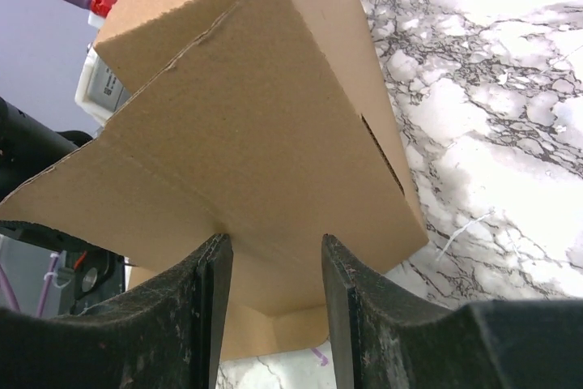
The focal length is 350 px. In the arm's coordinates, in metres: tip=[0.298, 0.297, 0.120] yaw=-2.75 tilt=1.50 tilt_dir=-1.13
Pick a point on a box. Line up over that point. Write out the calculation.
Box: pixel (248, 147)
Spot straight below the gripper: (371, 305)
Offset right in the image ≈ 0.019 m (measured in the arm's xy plane; from this camera angle, the point appears left of the landing spot)
Offset up in the image ≈ 0.010 m
Image right, in the arm's axes = (cos(yaw), sin(yaw)) = (cos(-2.75), sin(-2.75)) = (-0.924, -0.382)
Image up, in the arm's axes = (-sin(yaw), cos(yaw)) = (0.382, -0.924)
Move = offset right * image right + offset up * image up = 0.019 * (-0.924, -0.382) + 0.010 * (0.382, -0.924) = (-0.014, -0.016) m
New position = tip + move = (0.298, 0.297) + (-0.014, -0.016) = (0.284, 0.281) m
Distance to move = sqrt((-0.014)^2 + (-0.016)^2) = 0.021 m
Lined up to begin with (within 0.02 m)? 0.021 >= 0.02, so no
